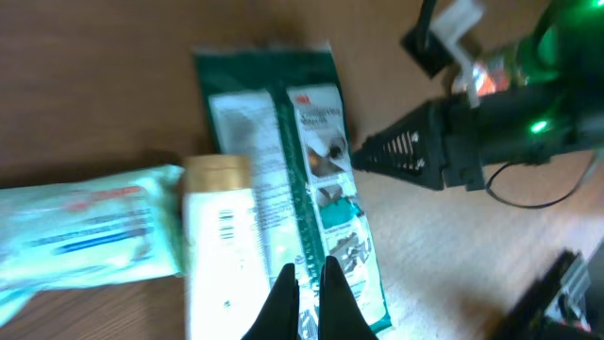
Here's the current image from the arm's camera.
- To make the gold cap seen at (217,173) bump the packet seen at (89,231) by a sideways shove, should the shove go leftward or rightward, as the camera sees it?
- Leftward.
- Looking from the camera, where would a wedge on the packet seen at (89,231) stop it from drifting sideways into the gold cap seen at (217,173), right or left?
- Right.
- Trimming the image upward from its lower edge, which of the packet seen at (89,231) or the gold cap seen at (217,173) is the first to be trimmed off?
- The packet.
